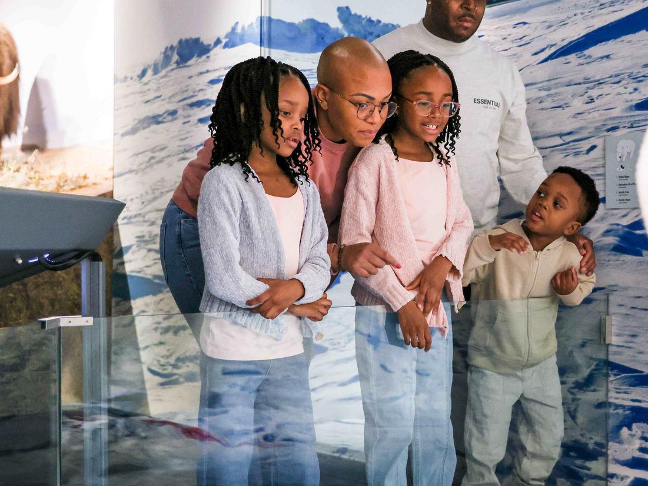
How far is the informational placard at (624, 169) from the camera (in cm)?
280.7
